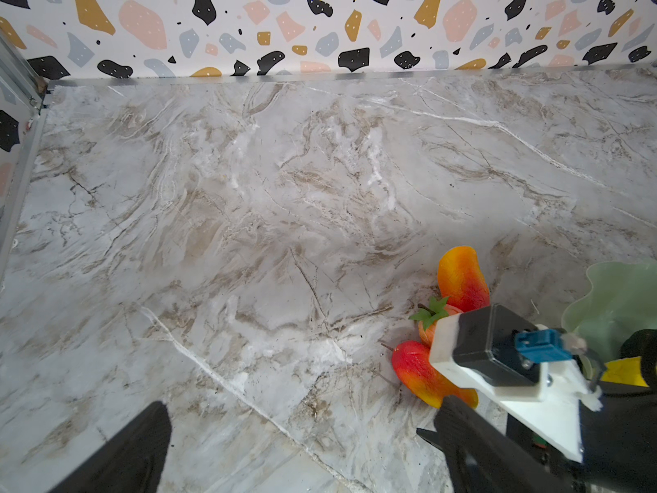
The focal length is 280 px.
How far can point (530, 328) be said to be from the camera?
16.0 cm

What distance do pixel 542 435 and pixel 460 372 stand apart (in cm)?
6.0

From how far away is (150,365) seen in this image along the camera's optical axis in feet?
0.867

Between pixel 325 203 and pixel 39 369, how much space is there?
1.166 ft

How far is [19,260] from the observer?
0.283 metres

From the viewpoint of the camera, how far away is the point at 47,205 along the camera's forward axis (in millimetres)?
314

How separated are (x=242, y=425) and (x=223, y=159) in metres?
0.312

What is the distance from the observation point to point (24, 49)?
0.374 meters

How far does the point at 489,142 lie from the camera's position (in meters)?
0.470

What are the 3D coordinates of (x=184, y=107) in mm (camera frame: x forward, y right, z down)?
(410, -222, -197)

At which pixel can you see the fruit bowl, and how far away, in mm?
(630, 294), 342 mm

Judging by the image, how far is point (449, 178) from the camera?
1.400 ft

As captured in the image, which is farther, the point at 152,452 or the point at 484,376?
the point at 484,376

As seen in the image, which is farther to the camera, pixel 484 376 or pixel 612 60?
pixel 612 60

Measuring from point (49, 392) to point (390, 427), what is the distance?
0.339 metres

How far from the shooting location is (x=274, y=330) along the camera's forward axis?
299 millimetres

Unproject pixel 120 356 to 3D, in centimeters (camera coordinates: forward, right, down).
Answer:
(26.3, -21.6, 10.6)

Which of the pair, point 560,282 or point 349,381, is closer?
point 349,381
